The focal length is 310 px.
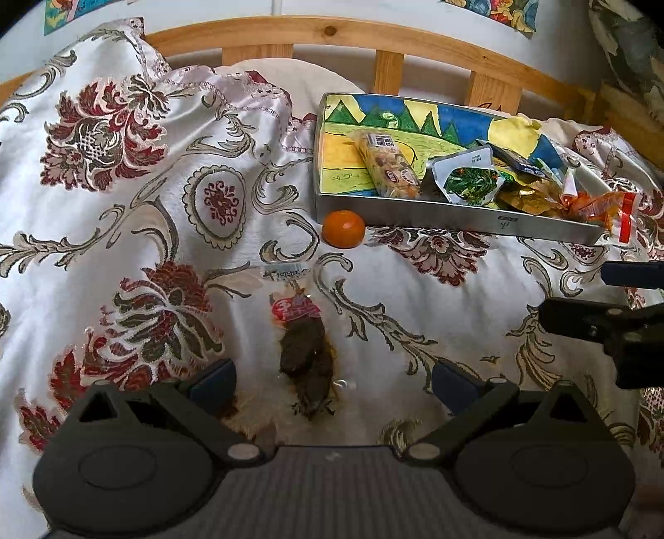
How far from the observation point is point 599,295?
0.627 ft

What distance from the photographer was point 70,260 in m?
0.162

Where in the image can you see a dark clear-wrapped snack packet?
(305, 353)

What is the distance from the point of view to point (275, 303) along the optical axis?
0.625 feet

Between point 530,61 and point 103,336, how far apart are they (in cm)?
82.9

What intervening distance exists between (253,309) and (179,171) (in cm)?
12.7

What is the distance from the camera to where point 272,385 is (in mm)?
150

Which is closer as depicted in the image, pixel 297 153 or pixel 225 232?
pixel 225 232

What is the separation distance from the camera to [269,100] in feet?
1.138

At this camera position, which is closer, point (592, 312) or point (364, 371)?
point (592, 312)

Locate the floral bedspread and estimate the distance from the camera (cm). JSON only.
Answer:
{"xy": [125, 216], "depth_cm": 18.7}

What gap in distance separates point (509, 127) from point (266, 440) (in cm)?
53.3

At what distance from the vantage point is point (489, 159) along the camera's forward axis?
27.7 centimetres

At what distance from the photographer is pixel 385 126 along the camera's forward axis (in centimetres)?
38.7

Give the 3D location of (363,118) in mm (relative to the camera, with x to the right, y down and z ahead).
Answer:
(42, -243, 392)

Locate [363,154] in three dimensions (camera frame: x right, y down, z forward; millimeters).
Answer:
(33, -150, 320)

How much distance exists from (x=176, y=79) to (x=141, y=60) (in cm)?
6.5

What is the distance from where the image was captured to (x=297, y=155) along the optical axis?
13.91 inches

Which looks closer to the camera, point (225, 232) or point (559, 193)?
point (225, 232)
